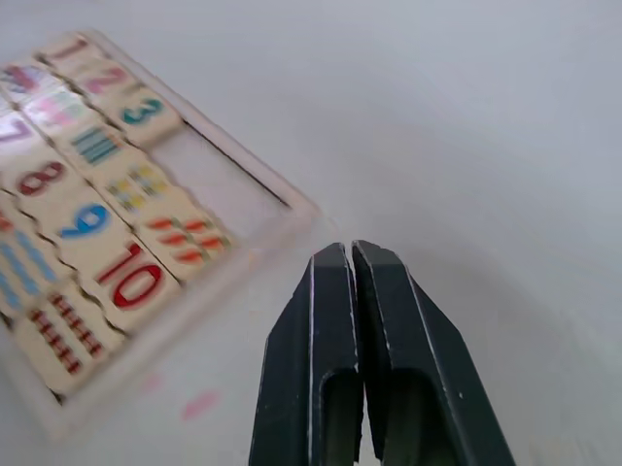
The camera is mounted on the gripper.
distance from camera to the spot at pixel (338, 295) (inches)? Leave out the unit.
2.8

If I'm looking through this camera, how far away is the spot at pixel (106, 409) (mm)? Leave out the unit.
132

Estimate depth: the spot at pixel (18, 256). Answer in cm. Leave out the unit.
15.6

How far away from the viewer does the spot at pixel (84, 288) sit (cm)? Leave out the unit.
14.9

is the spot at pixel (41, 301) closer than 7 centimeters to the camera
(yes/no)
no

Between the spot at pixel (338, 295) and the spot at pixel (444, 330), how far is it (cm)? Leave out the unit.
1.9

